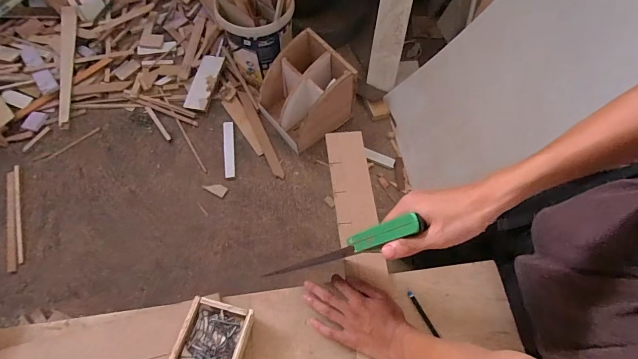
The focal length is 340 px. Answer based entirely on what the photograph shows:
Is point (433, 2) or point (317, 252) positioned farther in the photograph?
point (433, 2)

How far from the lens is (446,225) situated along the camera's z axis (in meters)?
0.35

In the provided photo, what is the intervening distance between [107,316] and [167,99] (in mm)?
1207

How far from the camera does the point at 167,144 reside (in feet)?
4.85

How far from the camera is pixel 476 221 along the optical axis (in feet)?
1.14

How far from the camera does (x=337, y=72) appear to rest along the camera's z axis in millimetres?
1305

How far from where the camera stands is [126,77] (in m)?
1.59

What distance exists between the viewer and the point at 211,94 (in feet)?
5.02

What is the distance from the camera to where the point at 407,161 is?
58.59 inches

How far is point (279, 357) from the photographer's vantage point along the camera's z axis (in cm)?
53.5

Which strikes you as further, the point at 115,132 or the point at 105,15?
the point at 105,15

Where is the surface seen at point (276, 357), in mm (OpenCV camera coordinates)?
(-67, 282, 535)

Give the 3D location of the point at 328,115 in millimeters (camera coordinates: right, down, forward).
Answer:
(41, -271, 1428)

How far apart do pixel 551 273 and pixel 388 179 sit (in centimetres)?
102.3

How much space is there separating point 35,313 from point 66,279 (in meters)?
0.14

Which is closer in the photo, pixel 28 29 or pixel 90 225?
pixel 90 225

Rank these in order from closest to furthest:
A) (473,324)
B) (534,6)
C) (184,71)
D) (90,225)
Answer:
(473,324), (534,6), (90,225), (184,71)

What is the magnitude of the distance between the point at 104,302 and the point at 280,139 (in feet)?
3.02

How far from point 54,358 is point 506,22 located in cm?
145.4

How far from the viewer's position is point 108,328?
53.5cm

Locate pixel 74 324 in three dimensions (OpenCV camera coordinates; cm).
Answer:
(-39.3, 23.3, 54.3)

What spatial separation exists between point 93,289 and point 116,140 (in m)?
0.62

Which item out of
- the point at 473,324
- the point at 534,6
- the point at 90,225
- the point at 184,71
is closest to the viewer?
the point at 473,324
